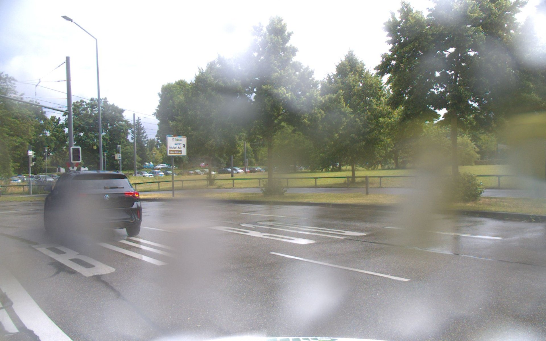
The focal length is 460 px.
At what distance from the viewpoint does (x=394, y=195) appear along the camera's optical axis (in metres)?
21.4

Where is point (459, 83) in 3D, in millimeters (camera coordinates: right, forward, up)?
(6416, 16216, 2830)

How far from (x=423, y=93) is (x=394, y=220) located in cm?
657

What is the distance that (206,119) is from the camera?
115 feet

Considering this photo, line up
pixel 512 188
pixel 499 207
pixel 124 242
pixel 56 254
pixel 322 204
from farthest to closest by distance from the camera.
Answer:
pixel 512 188, pixel 322 204, pixel 499 207, pixel 124 242, pixel 56 254

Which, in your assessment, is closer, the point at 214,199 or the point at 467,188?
the point at 467,188

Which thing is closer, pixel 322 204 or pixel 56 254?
pixel 56 254

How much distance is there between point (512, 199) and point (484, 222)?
131cm

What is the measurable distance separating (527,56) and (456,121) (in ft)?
10.9

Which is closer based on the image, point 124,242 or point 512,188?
point 124,242

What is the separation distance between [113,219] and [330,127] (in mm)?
16721

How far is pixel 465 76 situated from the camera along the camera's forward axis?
16.4 metres

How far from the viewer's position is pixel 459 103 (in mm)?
16255

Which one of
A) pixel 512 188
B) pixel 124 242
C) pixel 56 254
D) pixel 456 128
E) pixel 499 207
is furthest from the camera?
pixel 512 188

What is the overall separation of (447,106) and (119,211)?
12772 millimetres

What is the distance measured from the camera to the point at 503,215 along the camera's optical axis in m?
13.9

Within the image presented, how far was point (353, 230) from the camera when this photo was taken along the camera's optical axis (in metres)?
11.5

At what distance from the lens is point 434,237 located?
9925 mm

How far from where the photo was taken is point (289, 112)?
24.0m

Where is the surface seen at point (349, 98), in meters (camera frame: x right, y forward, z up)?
(4.71, 29.93, 4.29)

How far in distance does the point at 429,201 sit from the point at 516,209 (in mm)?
3744

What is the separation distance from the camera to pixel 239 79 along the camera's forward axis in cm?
2287

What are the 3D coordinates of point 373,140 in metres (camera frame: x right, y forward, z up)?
(6.13, 29.23, 1.66)
